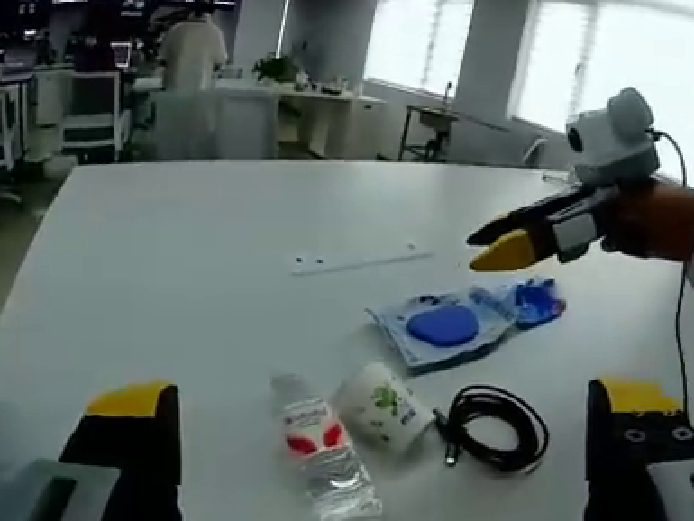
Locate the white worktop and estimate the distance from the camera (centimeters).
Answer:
[157,262], 54.7 centimeters

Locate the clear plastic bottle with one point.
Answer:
[325,453]

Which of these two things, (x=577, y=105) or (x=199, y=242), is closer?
(x=199, y=242)

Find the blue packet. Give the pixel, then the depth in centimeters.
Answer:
(462, 327), 50.4 centimeters

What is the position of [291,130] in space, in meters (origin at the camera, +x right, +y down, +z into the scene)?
(-0.779, -1.733, 4.887)

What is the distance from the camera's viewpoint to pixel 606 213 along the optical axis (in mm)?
240

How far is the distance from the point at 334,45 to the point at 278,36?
100.3 centimetres

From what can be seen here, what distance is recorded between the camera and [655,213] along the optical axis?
0.740ft

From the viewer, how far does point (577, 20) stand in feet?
6.61

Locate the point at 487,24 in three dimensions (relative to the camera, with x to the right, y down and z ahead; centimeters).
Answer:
(121.2, -206.9, 270.7)

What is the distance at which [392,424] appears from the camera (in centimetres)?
30.8

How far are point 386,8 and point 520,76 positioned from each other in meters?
2.34

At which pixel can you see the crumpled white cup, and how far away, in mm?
[386, 406], 317 mm

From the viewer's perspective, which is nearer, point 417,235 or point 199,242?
point 199,242

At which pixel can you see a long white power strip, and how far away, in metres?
[361, 260], 0.654 metres

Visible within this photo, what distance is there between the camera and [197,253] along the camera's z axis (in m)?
0.59

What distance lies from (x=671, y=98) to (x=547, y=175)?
1186 millimetres

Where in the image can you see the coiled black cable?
[494, 429]

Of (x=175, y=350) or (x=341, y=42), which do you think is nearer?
(x=175, y=350)

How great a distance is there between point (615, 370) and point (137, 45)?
12.301 ft

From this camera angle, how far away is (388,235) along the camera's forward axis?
30.03 inches

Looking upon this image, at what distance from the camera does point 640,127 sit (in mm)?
214

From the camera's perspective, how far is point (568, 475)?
0.30 meters
